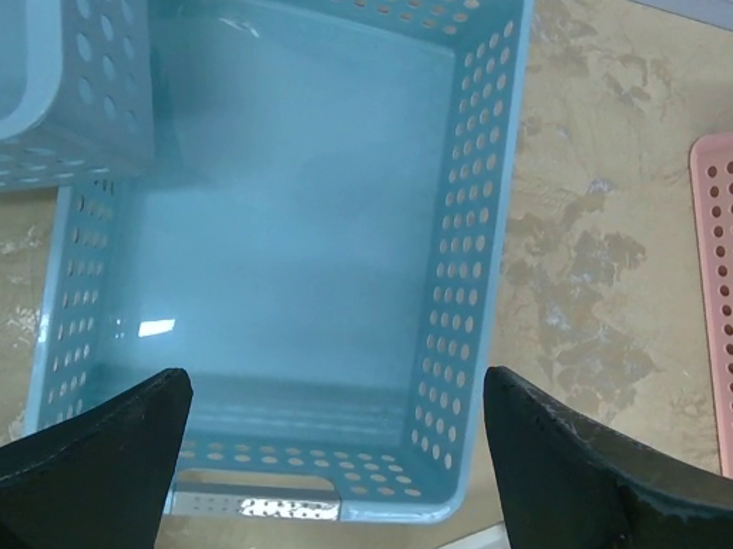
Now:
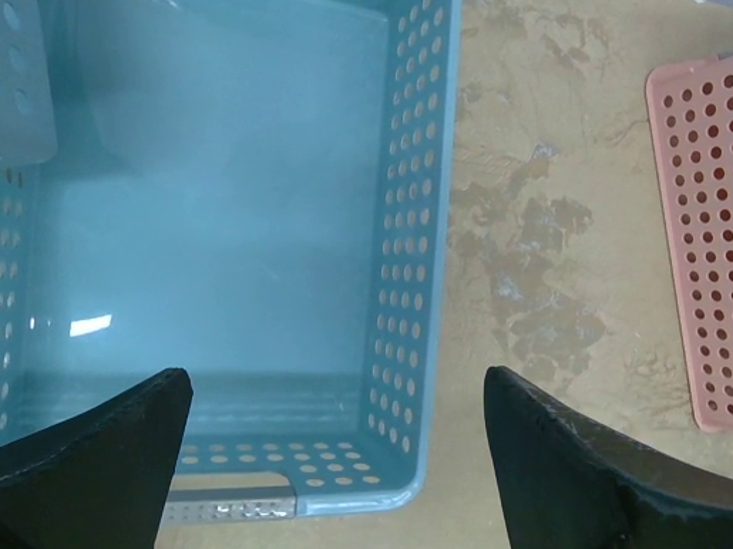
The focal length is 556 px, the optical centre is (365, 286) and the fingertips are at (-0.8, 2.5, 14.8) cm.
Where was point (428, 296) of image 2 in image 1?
[479, 319]
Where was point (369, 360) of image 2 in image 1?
[416, 378]
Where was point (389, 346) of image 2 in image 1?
[437, 365]
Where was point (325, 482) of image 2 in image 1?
[368, 491]
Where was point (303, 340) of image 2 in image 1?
[353, 355]
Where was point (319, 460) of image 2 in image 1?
[363, 469]
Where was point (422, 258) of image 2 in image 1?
[475, 282]
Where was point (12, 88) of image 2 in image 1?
[124, 110]
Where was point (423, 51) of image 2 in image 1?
[487, 87]
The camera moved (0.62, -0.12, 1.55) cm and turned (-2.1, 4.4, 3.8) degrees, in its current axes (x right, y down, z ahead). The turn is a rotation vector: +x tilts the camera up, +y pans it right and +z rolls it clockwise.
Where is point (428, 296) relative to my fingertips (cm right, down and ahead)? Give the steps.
Same point in image 1: (479, 319)
Lens distortion: small
With the camera's turn undone = (479, 319) rotated by (2.1, -4.4, -3.8) degrees = (436, 292)
Parallax in x = 436 - 428 = 8 px, too small to triangulate
Depth ≈ 27.8 cm
Right of the camera = (x - centre x) × depth / focal length = (428 - 365) × 27.8 / 556 = 3.2 cm
Down from the camera = (y - centre y) × depth / focal length = (296 - 286) × 27.8 / 556 = 0.5 cm
From the fingertips = (right, down, depth) - fingertips = (3.2, 0.5, 27.8) - (-0.8, 2.5, 14.8) = (4.0, -2.0, 13.0) cm
Would closing now pinch that exact spot? no
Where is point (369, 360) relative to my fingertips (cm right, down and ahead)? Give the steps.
Same point in image 1: (416, 378)
Lens distortion: small
With the camera's turn undone = (416, 378) rotated by (2.1, -4.4, -3.8) degrees = (378, 355)
Parallax in x = 378 - 369 = 9 px, too small to triangulate
Depth ≈ 34.4 cm
Right of the camera = (x - centre x) × depth / focal length = (369 - 365) × 34.4 / 556 = 0.2 cm
Down from the camera = (y - centre y) × depth / focal length = (360 - 286) × 34.4 / 556 = 4.6 cm
From the fingertips = (right, down, depth) - fingertips = (0.2, 4.6, 34.4) - (-0.8, 2.5, 14.8) = (1.0, 2.1, 19.6) cm
Would closing now pinch that exact spot? no
